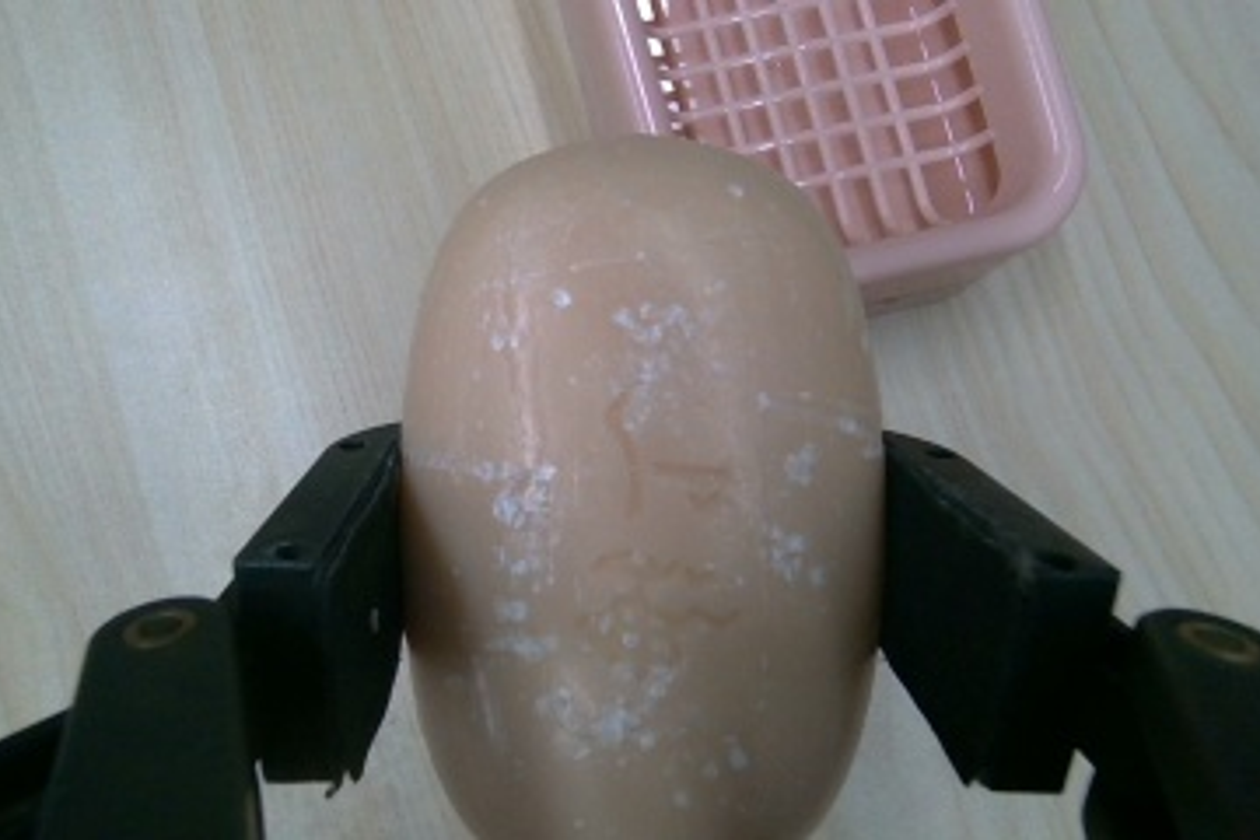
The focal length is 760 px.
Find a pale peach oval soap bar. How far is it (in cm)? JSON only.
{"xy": [645, 481], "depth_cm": 6.9}
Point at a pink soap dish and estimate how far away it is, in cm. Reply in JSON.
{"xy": [890, 96], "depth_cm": 15.9}
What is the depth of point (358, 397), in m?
0.168
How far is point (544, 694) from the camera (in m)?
0.070
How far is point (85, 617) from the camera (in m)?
0.161
